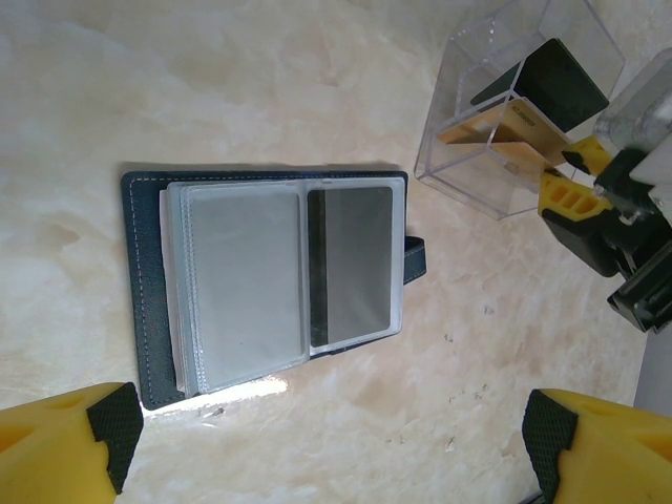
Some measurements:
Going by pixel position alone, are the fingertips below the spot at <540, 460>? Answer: no
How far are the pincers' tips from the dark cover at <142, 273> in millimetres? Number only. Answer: 112
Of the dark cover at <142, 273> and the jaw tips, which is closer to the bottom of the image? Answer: the jaw tips
